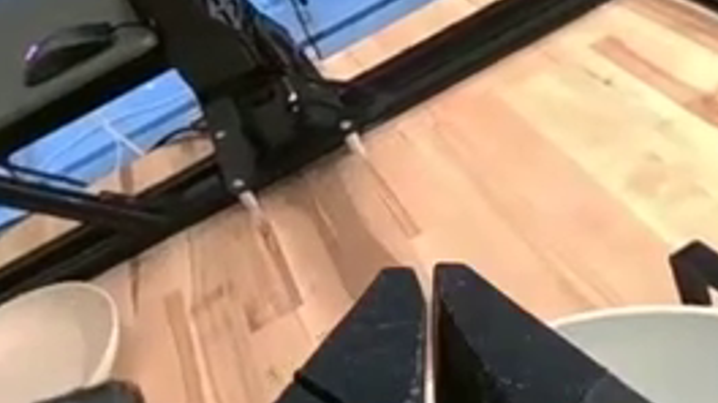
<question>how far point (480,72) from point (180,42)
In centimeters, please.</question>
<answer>About 27.4 centimeters apart.</answer>
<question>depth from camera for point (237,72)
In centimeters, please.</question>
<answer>Looks like 75.0 centimeters.</answer>
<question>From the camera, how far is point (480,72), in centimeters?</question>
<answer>That's 80.6 centimeters.</answer>
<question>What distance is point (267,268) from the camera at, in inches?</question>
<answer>Somewhere near 27.4 inches.</answer>
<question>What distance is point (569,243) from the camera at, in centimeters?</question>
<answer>58.7 centimeters.</answer>
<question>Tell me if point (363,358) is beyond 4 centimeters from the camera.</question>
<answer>Yes</answer>
